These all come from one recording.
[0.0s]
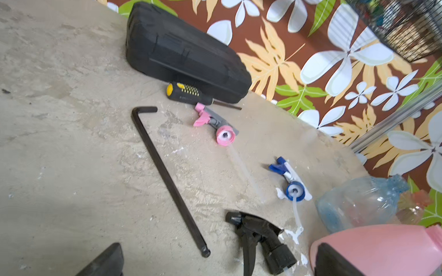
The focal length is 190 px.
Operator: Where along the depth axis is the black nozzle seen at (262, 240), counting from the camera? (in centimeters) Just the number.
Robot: 24.2
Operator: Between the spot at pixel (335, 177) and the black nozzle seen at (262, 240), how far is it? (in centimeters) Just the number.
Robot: 38.3
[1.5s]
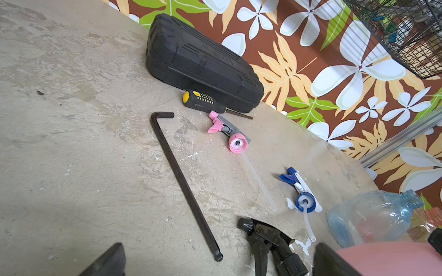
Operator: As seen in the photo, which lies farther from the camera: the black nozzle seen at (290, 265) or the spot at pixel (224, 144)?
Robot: spot at pixel (224, 144)
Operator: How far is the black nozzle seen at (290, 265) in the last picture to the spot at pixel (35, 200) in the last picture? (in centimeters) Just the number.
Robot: 25.4
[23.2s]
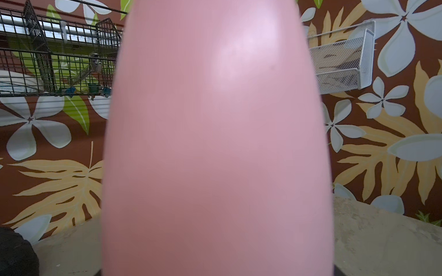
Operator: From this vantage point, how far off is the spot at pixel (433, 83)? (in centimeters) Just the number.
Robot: 43.5
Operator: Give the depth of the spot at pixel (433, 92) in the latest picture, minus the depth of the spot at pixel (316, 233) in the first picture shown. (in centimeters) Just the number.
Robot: 10.7
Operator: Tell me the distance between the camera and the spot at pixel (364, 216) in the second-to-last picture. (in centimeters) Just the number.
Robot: 32.2
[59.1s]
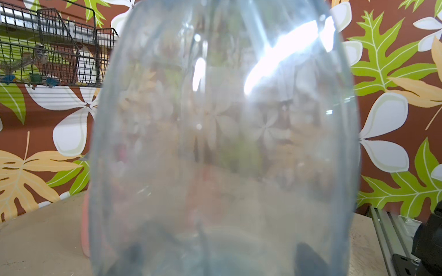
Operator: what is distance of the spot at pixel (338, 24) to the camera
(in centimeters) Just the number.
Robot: 54.7
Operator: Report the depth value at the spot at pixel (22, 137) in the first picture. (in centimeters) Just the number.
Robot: 17.6
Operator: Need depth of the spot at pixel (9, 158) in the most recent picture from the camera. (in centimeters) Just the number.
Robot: 42.4
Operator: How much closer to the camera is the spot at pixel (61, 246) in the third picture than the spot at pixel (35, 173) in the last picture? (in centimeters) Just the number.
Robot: 9.3
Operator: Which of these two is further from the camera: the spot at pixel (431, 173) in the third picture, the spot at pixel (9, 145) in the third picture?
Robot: spot at pixel (431, 173) in the third picture
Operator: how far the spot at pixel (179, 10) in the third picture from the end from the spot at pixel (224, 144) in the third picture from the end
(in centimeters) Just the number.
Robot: 33.6
